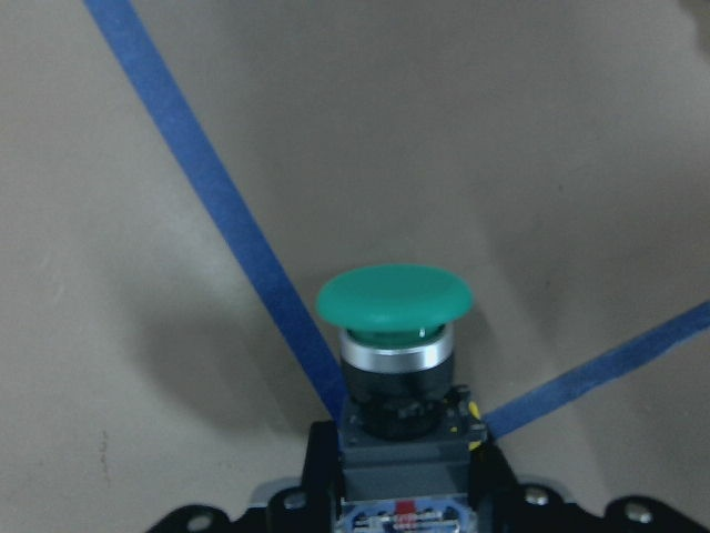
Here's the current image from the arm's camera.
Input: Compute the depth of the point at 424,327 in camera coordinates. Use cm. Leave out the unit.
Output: 12.7
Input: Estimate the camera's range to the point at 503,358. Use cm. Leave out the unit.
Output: 17.5
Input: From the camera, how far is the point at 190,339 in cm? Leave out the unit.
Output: 16.4
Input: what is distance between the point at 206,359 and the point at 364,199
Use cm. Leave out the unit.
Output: 7.2
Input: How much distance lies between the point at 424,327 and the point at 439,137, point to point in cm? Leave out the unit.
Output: 6.3
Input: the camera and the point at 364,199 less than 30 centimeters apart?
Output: yes
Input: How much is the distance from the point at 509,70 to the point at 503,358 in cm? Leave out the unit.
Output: 9.2
